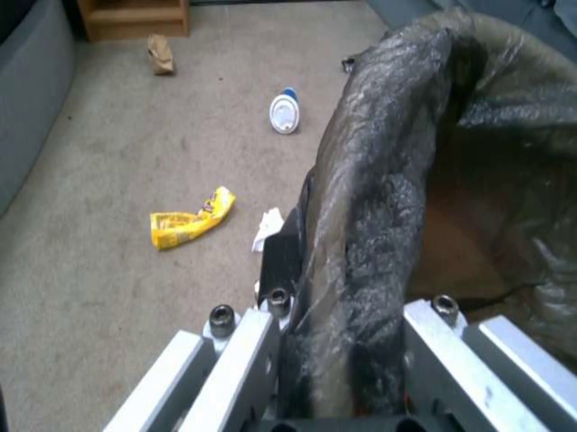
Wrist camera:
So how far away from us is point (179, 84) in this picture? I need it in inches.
39.9 in.
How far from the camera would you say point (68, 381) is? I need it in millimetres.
That's 455 mm.
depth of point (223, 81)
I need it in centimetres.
Roughly 103.1 cm.
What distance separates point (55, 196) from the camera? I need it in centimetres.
Depth: 68.1 cm.
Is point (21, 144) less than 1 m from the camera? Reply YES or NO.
YES
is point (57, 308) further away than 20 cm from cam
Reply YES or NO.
YES
